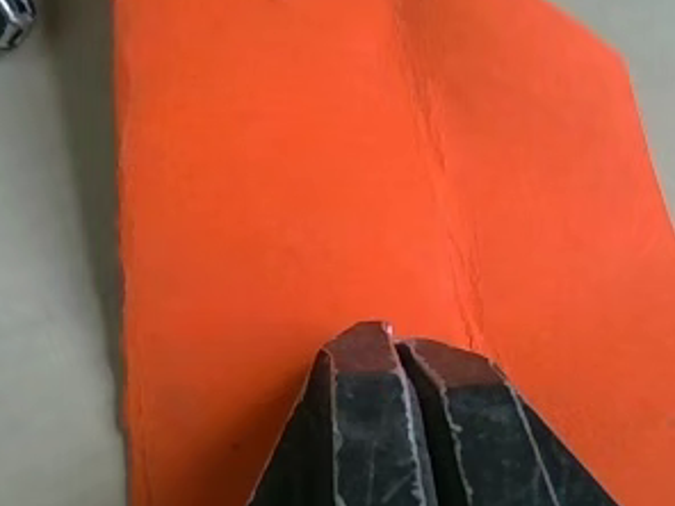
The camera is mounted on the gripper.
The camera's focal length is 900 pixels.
Is the spot at pixel [58, 283] more distant from the camera than 12 cm? Reply YES or NO.
Answer: NO
Is the spot at pixel [96, 356] more distant from the camera than 5 cm? Reply YES or NO.
Answer: YES
Is the orange paper located at [359, 188] more distant from the camera than 25 cm? Reply YES or NO.
Answer: NO
